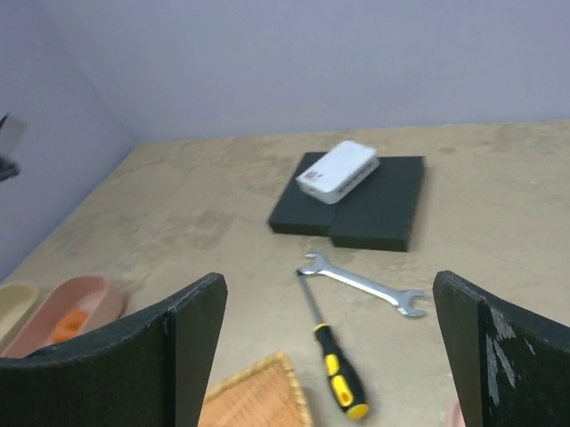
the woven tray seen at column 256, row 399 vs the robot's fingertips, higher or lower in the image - lower
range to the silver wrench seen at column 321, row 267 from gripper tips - 34.2 cm
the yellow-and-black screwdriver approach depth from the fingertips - 5.1 cm
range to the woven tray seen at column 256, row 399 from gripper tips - 28.0 cm
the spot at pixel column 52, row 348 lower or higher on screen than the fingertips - lower
